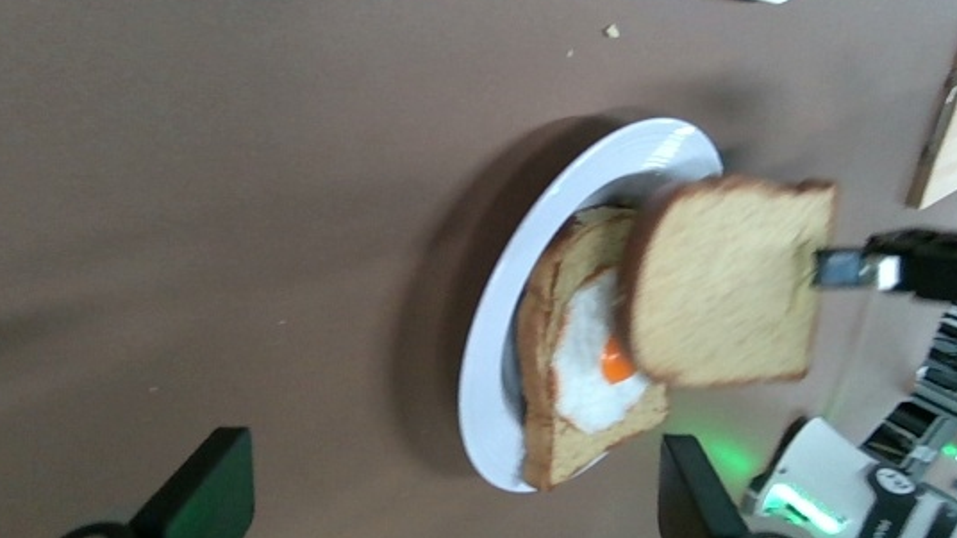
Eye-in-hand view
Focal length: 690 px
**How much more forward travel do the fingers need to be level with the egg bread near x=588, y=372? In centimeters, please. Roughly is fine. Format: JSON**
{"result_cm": 19}

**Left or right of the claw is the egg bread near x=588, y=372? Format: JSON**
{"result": "right"}

